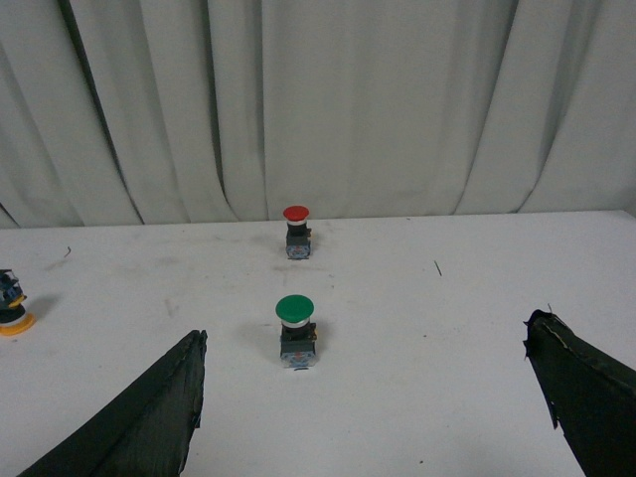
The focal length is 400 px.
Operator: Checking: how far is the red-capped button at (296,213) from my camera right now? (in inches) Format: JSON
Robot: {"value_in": 23}
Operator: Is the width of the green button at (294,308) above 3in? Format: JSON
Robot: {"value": false}
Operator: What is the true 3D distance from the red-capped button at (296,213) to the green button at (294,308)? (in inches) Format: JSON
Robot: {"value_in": 8}
